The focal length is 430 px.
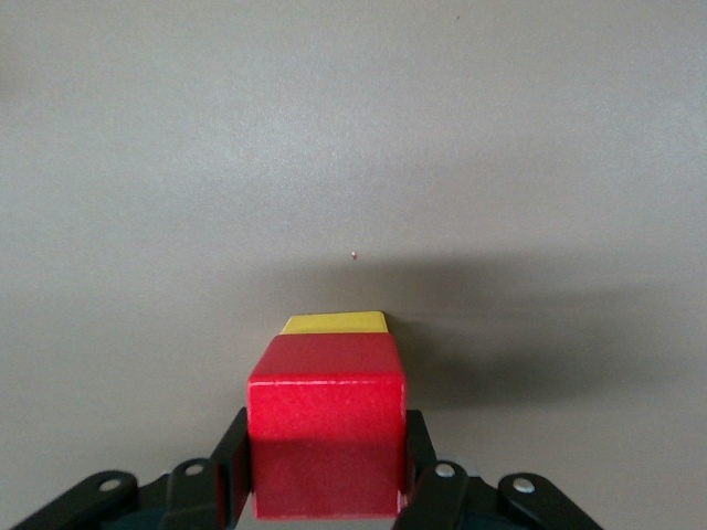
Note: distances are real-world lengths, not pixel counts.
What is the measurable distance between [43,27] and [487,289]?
258 mm

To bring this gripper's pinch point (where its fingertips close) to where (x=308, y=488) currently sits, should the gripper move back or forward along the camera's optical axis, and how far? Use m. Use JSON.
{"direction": "back", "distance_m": 0.027}

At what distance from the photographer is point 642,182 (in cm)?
22.0

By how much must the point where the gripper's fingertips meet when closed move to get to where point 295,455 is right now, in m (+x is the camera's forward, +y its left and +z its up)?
(-0.028, 0.009, 0.003)

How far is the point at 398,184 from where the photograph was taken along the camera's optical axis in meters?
0.22

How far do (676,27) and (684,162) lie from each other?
6.6cm

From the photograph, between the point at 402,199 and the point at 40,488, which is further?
the point at 40,488

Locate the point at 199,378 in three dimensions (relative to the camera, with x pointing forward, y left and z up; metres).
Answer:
(0.233, 0.086, -0.059)

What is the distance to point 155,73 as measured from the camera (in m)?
0.21

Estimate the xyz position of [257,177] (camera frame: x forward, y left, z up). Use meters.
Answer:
(0.219, 0.051, 0.047)

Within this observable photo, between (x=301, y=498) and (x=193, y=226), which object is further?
(x=193, y=226)

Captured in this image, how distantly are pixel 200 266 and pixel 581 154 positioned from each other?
206mm

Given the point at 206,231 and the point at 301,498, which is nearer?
the point at 301,498

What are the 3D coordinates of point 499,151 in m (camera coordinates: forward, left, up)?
(0.217, -0.073, 0.060)

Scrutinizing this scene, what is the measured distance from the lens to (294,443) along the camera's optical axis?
13.6cm

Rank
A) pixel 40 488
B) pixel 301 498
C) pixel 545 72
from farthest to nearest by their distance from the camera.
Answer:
pixel 40 488
pixel 545 72
pixel 301 498

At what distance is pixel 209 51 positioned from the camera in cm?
21.0

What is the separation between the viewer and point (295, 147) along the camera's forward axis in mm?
217

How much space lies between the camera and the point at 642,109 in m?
0.21

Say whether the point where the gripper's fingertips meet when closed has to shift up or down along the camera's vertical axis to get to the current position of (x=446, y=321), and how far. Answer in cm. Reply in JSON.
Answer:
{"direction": "up", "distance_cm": 3.4}

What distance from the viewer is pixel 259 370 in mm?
140

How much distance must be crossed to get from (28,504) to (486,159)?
0.32 metres

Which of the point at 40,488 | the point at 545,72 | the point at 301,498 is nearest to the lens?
the point at 301,498

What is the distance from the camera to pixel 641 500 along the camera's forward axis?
0.800 feet

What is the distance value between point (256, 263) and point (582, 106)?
185mm

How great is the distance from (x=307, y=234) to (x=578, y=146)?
0.478 feet

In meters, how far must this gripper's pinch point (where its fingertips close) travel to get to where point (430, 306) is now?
0.09
